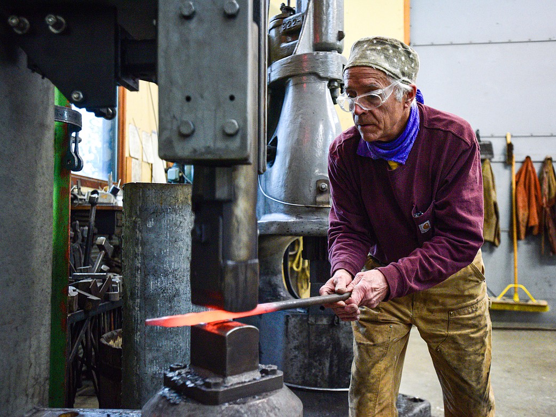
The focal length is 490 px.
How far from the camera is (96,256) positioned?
341 cm

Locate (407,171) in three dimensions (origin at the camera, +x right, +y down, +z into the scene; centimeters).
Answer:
(41, -12, 156)

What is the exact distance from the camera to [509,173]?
5.20m

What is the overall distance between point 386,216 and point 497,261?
161 inches

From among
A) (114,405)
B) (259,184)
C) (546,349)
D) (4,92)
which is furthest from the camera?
(546,349)

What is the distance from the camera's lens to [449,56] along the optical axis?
17.3ft

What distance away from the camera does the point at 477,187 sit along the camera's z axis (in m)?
1.50

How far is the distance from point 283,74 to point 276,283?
3.40 ft

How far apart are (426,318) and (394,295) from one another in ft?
1.01

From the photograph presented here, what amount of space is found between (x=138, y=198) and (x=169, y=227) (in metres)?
0.15

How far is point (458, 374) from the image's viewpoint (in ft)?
5.31

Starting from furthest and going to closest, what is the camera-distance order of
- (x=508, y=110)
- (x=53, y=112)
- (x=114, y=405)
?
(x=508, y=110)
(x=114, y=405)
(x=53, y=112)

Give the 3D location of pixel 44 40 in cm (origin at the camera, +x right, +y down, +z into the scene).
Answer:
(-46, -33, 96)

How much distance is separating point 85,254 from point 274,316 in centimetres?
105

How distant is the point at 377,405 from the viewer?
1.65m

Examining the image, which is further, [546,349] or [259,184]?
[546,349]

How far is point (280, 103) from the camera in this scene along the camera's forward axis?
261 centimetres

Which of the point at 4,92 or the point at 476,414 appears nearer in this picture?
the point at 4,92

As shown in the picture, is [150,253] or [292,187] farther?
[292,187]

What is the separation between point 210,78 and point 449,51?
5.15 meters

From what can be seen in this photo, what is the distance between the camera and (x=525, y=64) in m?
5.22

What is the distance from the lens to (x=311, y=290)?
2.31 m

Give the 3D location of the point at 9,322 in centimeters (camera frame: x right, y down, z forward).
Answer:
(-55, 23, 101)
